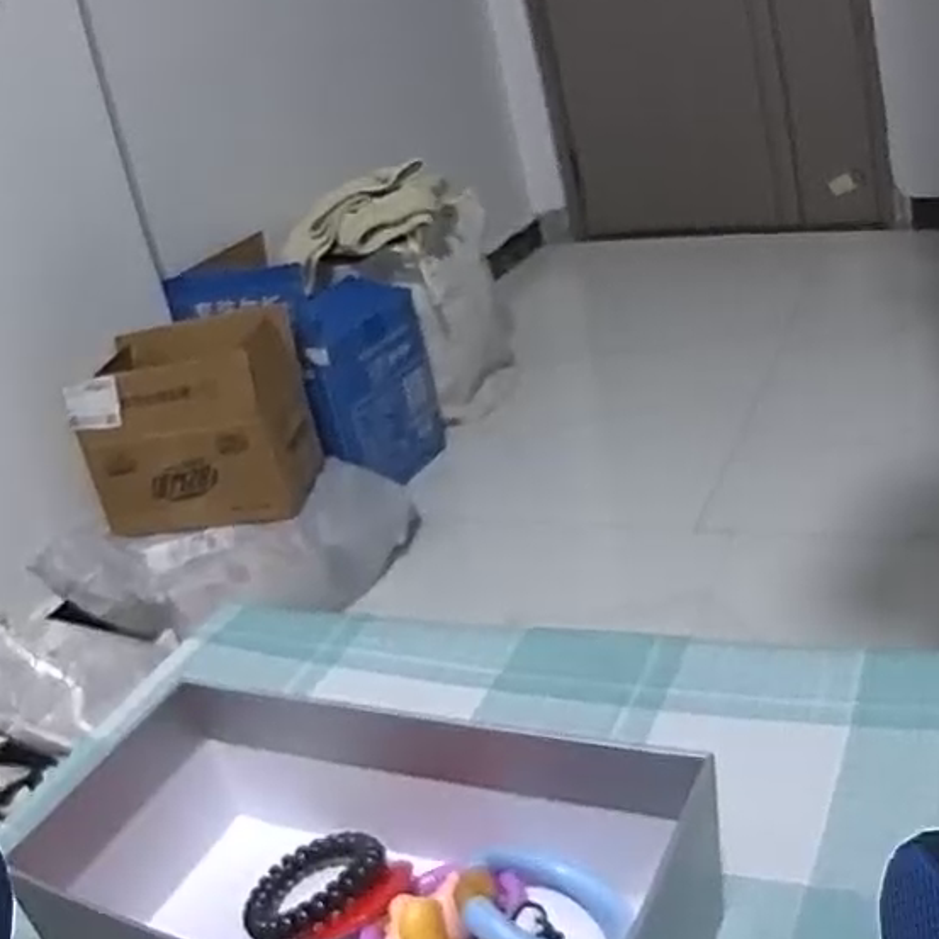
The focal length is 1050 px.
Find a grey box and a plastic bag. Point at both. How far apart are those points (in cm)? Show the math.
Grey box: at (146, 841), depth ≈ 32.6 cm
Plastic bag: at (335, 551), depth ≈ 127.8 cm
Offset across the image ≈ 8.7 cm
Depth offset = 127.8 − 32.6 = 95.2 cm
Distance = √(offset across the image² + depth offset²) = √(8.7² + 95.2²) = 95.6 cm
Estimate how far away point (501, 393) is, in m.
1.827
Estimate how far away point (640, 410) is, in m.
1.659
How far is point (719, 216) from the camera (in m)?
2.479
